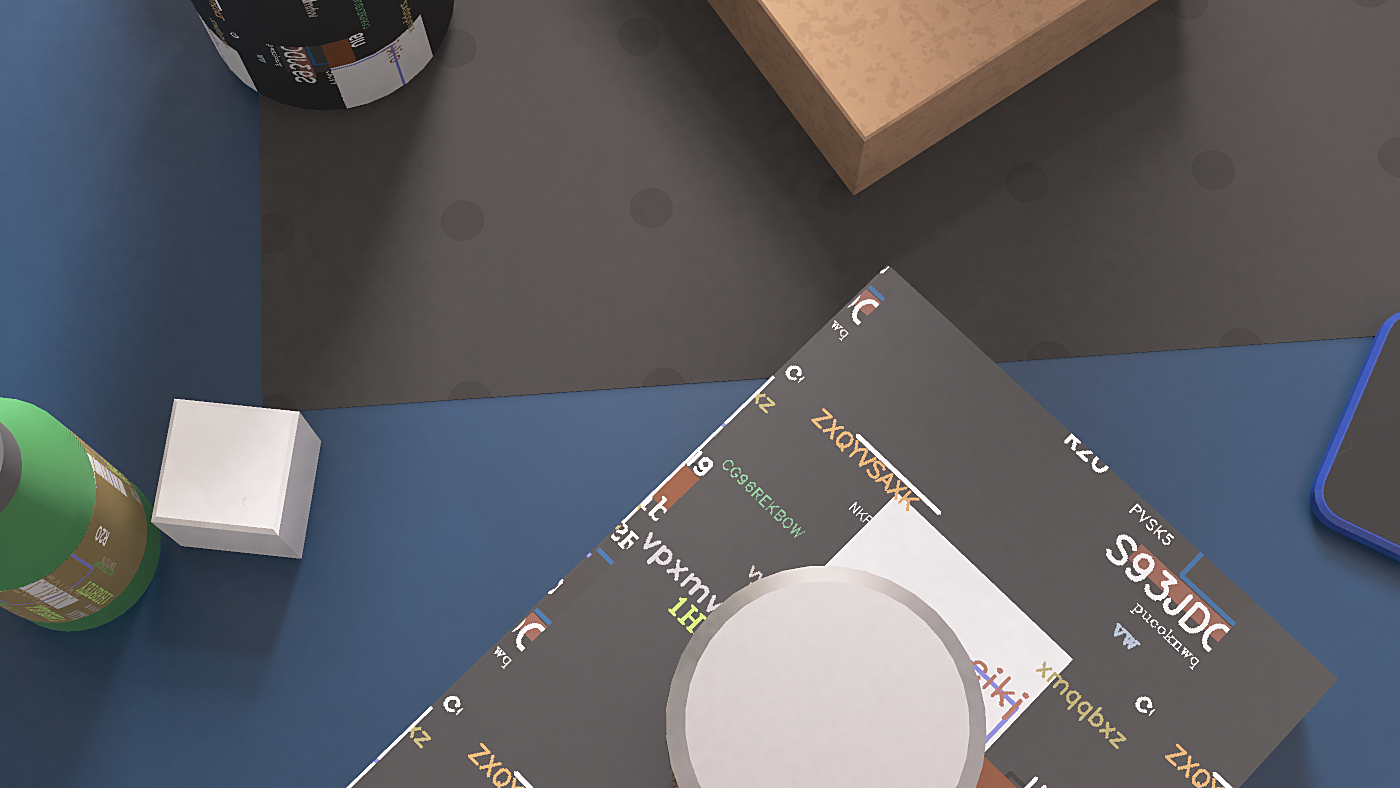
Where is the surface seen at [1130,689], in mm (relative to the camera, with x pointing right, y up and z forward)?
(115, -79, 524)

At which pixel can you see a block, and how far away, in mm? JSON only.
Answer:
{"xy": [237, 478], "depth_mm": 532}

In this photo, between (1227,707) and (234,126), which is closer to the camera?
(1227,707)

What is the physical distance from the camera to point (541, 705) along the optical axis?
52.3cm

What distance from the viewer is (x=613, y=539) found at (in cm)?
53.5

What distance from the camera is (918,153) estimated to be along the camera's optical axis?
59.4 cm

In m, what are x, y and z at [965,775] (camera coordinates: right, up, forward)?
(0.054, -0.077, 0.398)

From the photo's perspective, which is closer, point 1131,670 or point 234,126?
point 1131,670

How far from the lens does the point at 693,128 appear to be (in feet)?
1.960

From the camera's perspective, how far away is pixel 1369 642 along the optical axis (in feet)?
1.819

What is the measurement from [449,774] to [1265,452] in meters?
0.250

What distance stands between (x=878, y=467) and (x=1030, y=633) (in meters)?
0.061

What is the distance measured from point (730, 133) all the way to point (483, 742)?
0.654 ft

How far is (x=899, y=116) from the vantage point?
1.814 ft

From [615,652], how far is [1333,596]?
20.5 cm

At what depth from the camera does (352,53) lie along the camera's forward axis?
562 mm

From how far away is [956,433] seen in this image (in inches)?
21.39
